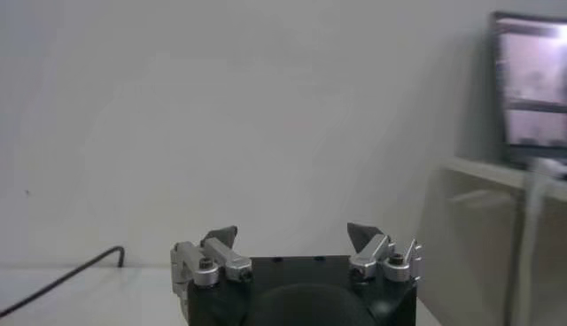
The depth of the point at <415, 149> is 52.7 centimeters.
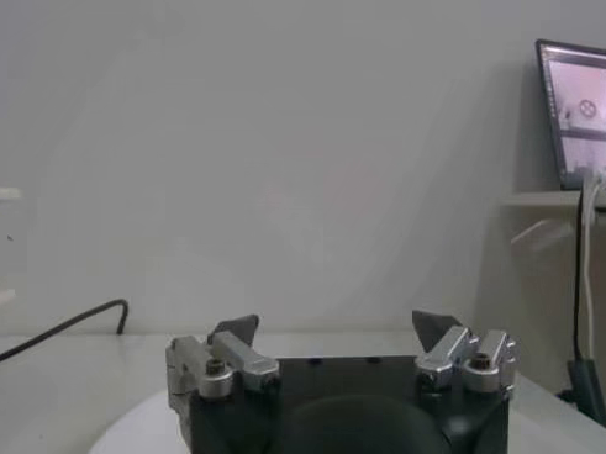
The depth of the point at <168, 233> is 57.8 centimeters.
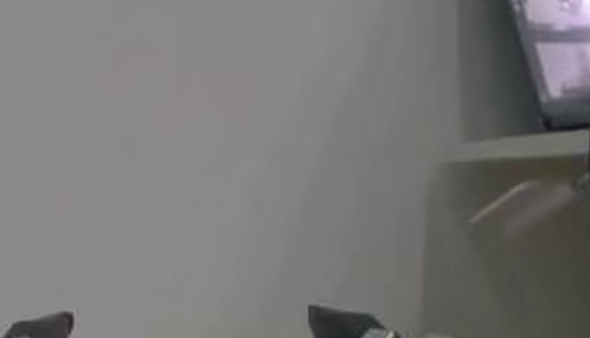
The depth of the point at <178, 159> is 54.0 centimeters.
